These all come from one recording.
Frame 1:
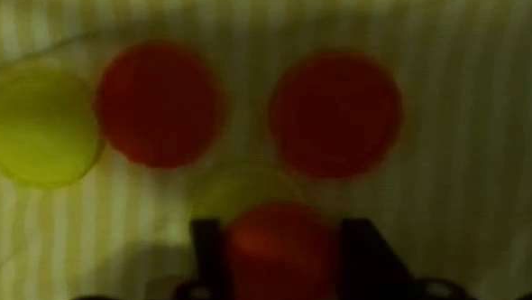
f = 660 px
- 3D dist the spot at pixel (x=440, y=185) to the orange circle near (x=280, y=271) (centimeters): 4.7
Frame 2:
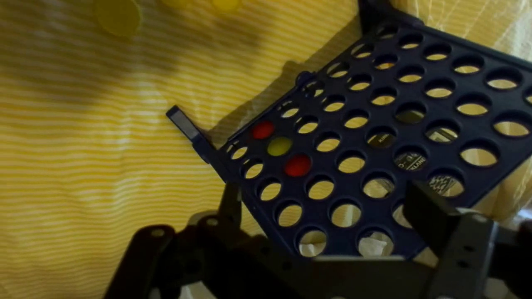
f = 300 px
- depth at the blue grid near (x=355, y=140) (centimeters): 27.0
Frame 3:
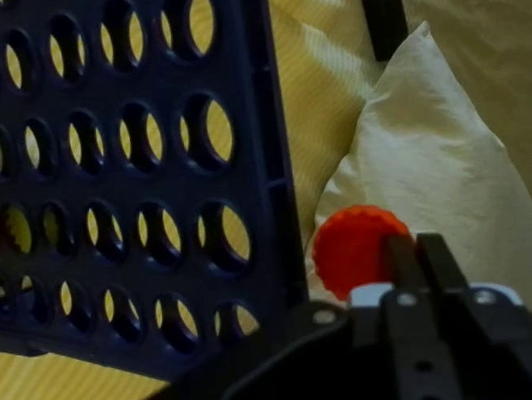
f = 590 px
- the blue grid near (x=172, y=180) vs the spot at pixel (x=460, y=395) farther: blue grid near (x=172, y=180)
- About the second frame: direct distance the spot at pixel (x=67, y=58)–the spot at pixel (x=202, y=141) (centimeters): 14.1
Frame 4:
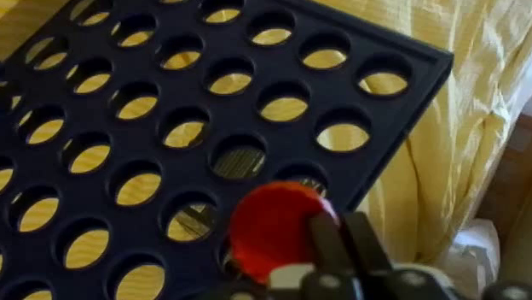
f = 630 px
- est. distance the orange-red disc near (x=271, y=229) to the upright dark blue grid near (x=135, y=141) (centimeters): 13.2
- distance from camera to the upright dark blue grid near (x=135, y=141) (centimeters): 28.5
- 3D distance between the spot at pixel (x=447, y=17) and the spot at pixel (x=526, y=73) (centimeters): 61.5
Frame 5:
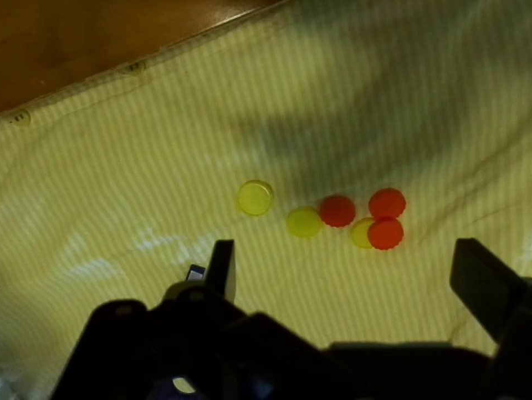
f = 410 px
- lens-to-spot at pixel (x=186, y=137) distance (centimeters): 34.8
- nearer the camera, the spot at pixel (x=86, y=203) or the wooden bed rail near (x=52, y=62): wooden bed rail near (x=52, y=62)
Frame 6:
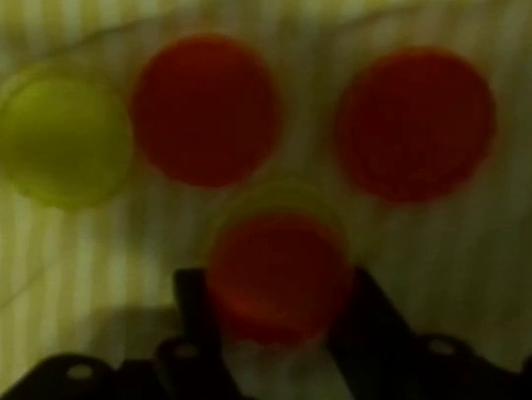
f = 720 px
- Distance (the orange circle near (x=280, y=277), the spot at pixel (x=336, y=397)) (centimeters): 4.1
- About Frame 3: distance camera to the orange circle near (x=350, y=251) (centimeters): 17.2
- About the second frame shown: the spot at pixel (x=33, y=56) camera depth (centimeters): 22.8
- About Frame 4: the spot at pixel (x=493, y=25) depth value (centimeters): 112.9
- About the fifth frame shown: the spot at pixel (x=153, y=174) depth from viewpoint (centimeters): 36.1
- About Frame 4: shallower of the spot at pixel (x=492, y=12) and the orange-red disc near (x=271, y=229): orange-red disc near (x=271, y=229)
